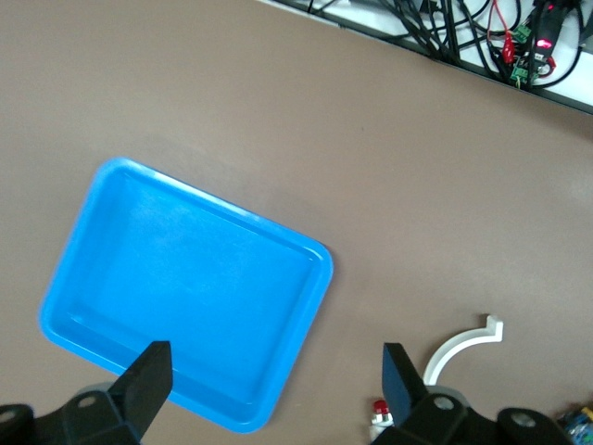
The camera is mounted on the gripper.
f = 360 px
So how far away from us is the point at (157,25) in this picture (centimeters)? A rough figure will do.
Somewhere near 49 centimeters.
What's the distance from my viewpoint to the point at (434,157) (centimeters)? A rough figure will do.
47 centimeters, roughly.
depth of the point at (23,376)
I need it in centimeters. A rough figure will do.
It's 50 centimeters away.
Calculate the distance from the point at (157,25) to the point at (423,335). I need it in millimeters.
It comes to 553 millimeters.
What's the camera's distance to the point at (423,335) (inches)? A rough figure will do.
About 18 inches from the camera.
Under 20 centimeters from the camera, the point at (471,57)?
no
